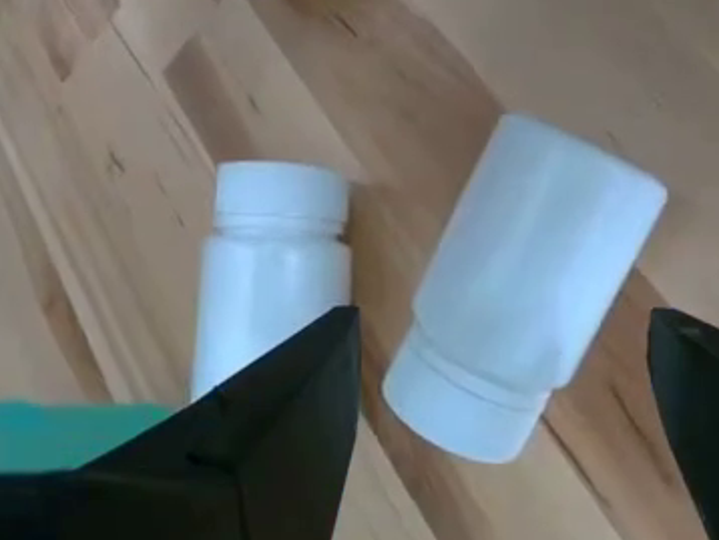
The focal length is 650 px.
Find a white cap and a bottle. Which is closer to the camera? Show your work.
White cap: pixel (466, 412), depth ~ 13.6 cm
Bottle: pixel (274, 259), depth ~ 16.2 cm
Compare the depths: 13.6 < 16.2
Answer: white cap
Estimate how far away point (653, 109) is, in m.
0.159
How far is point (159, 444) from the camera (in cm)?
6.2
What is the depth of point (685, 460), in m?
0.093
